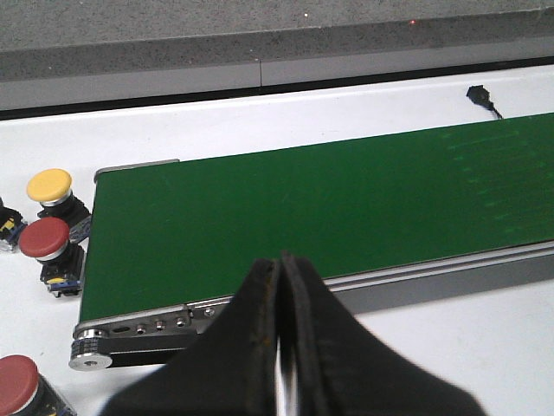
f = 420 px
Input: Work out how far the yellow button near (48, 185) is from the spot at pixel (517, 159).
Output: 434 mm
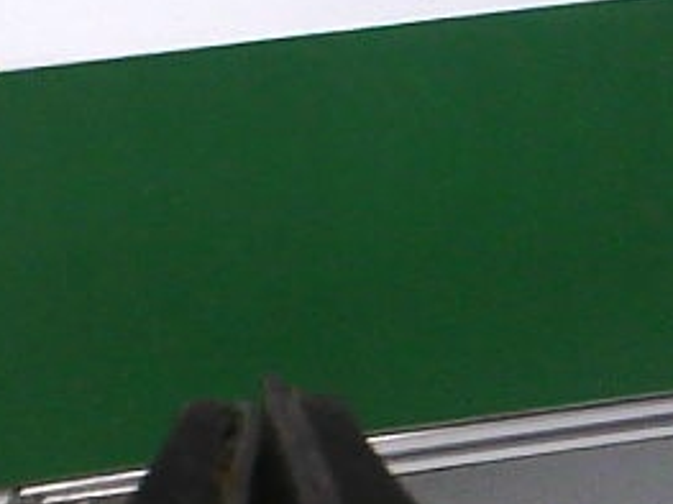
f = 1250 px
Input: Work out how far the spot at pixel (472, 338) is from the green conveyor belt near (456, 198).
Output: 49 mm
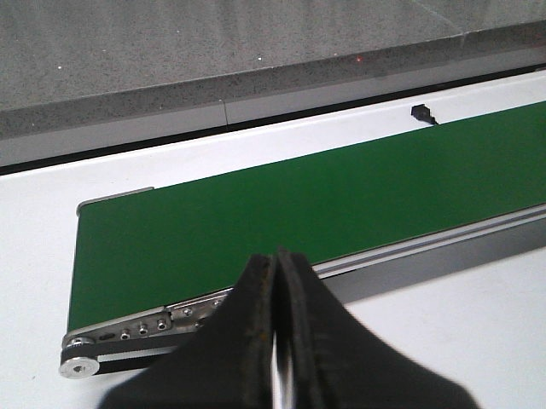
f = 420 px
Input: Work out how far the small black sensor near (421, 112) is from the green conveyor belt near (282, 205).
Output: 325 mm
